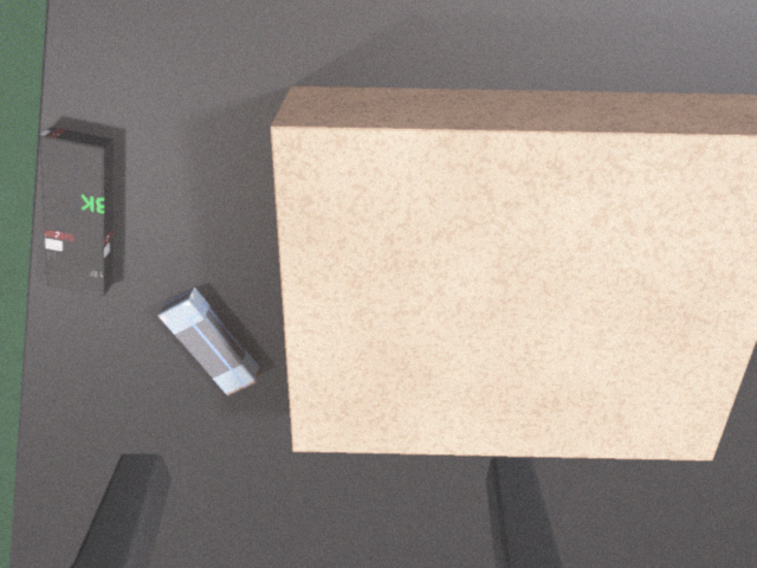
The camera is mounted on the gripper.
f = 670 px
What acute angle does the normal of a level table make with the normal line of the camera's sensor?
30°
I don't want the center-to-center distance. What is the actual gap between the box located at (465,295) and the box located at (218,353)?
2.9 cm
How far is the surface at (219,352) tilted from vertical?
89°
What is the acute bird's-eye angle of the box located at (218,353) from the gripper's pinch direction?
60°
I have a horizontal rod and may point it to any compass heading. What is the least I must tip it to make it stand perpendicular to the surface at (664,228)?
90°
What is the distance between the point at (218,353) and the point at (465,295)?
16.7 cm
